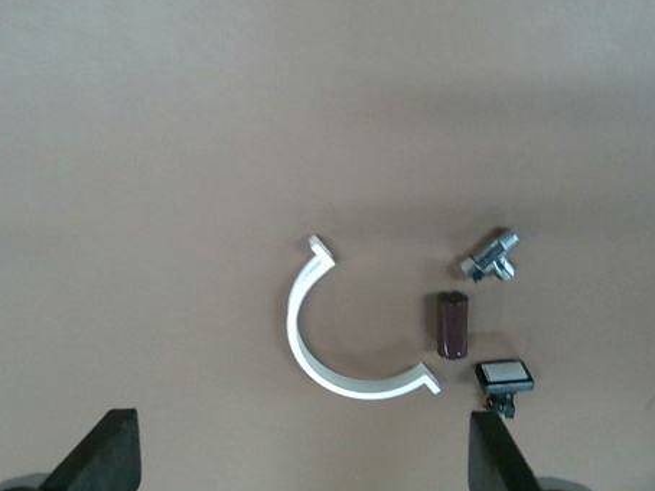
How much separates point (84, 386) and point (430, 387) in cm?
34.4

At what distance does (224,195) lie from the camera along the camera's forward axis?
19.92 inches

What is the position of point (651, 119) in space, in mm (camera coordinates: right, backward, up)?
(297, -501, 116)

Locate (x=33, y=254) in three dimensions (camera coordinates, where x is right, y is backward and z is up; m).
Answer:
(-0.269, -0.516, -0.009)

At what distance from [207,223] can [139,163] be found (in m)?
0.078

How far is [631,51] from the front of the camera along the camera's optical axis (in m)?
0.481

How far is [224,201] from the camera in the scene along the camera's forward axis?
0.508 metres

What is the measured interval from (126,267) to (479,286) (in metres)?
0.337

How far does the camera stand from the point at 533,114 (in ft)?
1.624

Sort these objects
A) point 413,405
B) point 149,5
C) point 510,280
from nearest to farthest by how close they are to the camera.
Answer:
point 149,5 < point 510,280 < point 413,405

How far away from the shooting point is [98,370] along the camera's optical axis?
55.6cm

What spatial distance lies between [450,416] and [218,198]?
330 mm

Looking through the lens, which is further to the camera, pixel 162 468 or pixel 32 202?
pixel 162 468

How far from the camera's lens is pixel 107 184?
49.8 cm

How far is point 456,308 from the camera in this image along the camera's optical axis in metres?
0.526

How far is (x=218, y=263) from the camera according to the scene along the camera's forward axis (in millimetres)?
526

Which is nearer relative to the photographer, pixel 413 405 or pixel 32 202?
pixel 32 202

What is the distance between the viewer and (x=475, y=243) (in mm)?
531

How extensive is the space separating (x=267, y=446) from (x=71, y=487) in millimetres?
502

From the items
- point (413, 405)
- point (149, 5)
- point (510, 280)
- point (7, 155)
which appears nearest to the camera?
point (149, 5)

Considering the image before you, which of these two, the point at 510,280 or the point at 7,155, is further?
the point at 510,280

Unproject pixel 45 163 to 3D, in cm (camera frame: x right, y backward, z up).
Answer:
(-24.7, -49.0, 7.1)

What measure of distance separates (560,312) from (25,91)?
1.756ft
